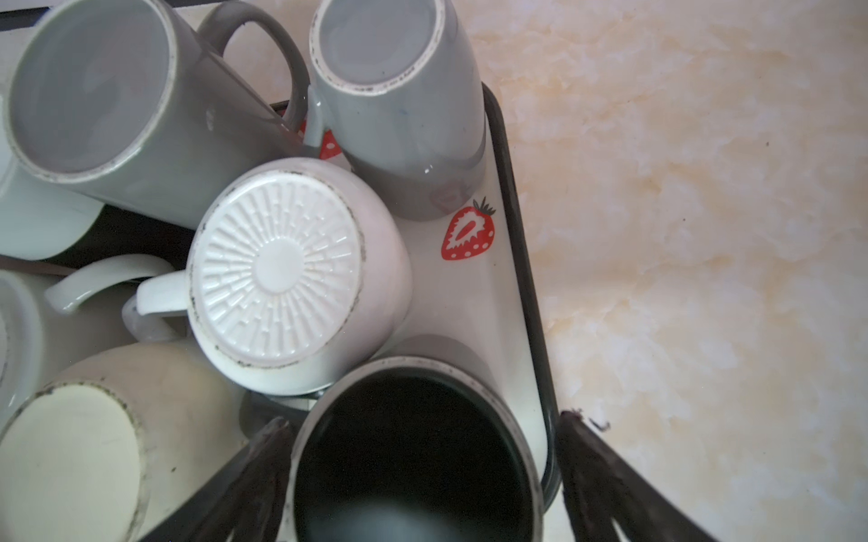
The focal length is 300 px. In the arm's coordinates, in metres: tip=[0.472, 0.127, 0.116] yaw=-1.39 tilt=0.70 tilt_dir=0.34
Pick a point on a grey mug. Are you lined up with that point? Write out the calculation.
Grey mug: pixel (137, 123)
Where the gripper would land if it went straight down: (418, 430)
Error right in the picture: about -0.094 m
Error up in the picture: about 0.093 m
Picture right, in the arm's axes = (cos(yaw), sin(yaw)) = (cos(-1.39), sin(-1.39)) = (0.180, -0.984)
Picture up, in the arm's axes = (-sin(yaw), cos(yaw)) = (0.984, 0.180)
Move = error right * picture right + error up * picture up = -0.094 * (0.180, -0.984) + 0.093 * (0.984, 0.180) = (0.075, 0.109) m
New position = tip + move = (0.472, 0.127) + (0.075, 0.109) = (0.547, 0.236) m
Length of the move = sqrt(0.075^2 + 0.109^2) = 0.132 m
Lined up (within 0.02 m)? 0.132 >= 0.02, so no
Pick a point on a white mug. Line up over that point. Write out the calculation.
White mug: pixel (294, 287)
Where the gripper would land if it went straight down: (418, 430)
Error right in the picture: about -0.049 m
Error up in the picture: about 0.044 m
Picture right, in the arm's axes = (cos(yaw), sin(yaw)) = (cos(-1.39), sin(-1.39)) = (0.180, -0.984)
Picture up, in the arm's axes = (-sin(yaw), cos(yaw)) = (0.984, 0.180)
Move = error right * picture right + error up * picture up = -0.049 * (0.180, -0.984) + 0.044 * (0.984, 0.180) = (0.034, 0.056) m
New position = tip + move = (0.472, 0.127) + (0.034, 0.056) = (0.506, 0.183) m
Length of the move = sqrt(0.034^2 + 0.056^2) = 0.066 m
Lined up before the move (within 0.02 m)? 0.066 >= 0.02, so no
